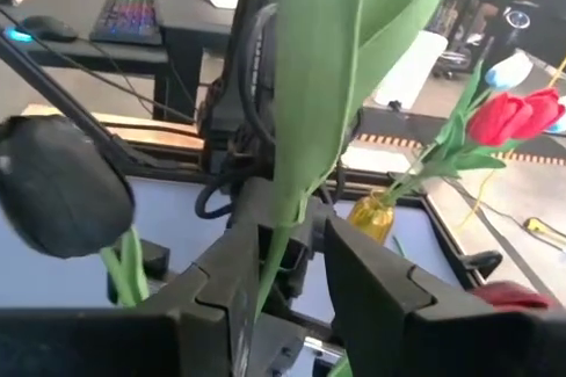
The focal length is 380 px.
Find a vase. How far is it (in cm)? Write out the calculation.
Location: (371, 216)
Opposite edges: (356, 202), (391, 226)
Size in the image = √((391 - 356)² + (226 - 202)²) = 42 px
Physical size ≈ 5.5 cm
Depth = focal length × physical size / size in the image = 380 × 5.5 / 42 = 49.8 cm
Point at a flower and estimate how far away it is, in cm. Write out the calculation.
Location: (508, 73)
Opposite edges: (489, 85), (530, 60)
Size in the image = √((530 - 489)² + (85 - 60)²) = 48 px
Physical size ≈ 5.7 cm
Depth = focal length × physical size / size in the image = 380 × 5.7 / 48 = 45.1 cm
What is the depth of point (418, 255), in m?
0.568
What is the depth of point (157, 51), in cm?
86.6
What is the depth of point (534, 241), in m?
2.123
